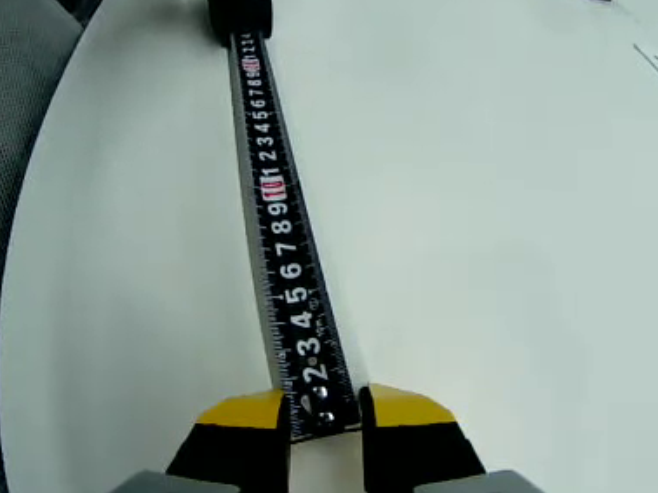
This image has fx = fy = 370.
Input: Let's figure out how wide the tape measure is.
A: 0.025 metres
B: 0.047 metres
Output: A
